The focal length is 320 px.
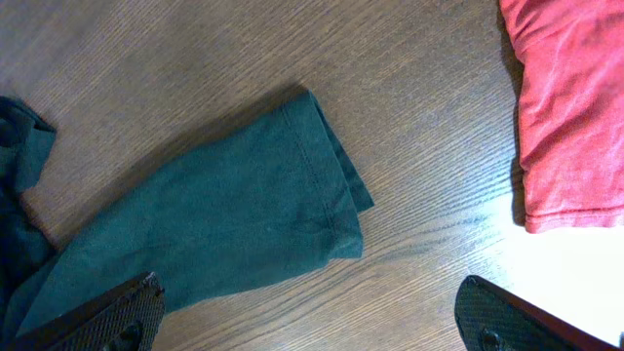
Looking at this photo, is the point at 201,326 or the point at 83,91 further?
the point at 201,326

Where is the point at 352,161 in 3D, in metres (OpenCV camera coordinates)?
(0.035, -0.010, 0.254)

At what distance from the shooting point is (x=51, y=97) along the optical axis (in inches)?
11.12

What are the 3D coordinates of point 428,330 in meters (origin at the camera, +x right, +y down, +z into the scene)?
(0.104, 0.135, 0.273)

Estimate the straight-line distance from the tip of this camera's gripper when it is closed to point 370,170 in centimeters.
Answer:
17.0

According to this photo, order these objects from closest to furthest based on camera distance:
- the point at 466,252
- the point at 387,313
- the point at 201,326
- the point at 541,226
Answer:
the point at 541,226 → the point at 466,252 → the point at 387,313 → the point at 201,326

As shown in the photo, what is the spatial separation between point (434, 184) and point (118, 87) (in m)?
0.277

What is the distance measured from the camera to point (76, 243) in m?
0.275

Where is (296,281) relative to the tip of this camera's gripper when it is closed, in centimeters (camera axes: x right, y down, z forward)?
(-1.1, 6.1, 18.8)

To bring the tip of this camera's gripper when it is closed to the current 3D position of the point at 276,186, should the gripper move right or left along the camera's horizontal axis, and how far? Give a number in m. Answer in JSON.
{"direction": "left", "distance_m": 0.026}

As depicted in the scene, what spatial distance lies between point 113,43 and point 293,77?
158mm

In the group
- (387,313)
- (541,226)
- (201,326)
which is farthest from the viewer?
(201,326)

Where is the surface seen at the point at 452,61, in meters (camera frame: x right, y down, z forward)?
(0.105, -0.082, 0.229)

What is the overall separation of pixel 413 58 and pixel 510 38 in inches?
2.56

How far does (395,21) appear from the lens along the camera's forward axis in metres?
0.229

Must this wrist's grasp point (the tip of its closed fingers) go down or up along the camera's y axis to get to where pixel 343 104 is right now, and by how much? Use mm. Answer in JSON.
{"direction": "up", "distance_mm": 89}

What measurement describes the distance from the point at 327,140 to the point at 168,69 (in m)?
0.146

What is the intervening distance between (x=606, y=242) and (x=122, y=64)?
0.412 m

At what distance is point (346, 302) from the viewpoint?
279mm

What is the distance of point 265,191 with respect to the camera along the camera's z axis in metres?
0.257

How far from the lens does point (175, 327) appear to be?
1.026ft

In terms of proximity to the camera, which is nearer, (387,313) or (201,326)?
(387,313)

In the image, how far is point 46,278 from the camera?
0.960 ft

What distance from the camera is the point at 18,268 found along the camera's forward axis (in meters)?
0.306

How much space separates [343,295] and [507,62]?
0.735 ft

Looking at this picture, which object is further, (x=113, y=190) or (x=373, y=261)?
(x=113, y=190)

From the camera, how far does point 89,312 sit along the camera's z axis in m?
0.067
